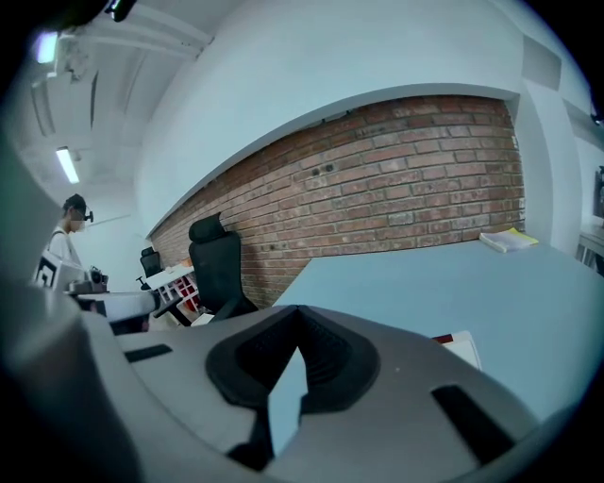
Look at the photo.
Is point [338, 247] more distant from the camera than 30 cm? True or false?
True.
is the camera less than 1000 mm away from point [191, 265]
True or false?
False.
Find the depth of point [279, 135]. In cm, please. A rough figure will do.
Point [279, 135] is at a depth of 62 cm.
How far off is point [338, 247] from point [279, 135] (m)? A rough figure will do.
The 3D distance between point [279, 135] and point [338, 247] comes to 0.65 m.
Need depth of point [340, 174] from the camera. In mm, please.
In camera coordinates, point [340, 174] has a depth of 634 mm.
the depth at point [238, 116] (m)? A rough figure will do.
Point [238, 116] appears at a camera distance of 0.61 m.
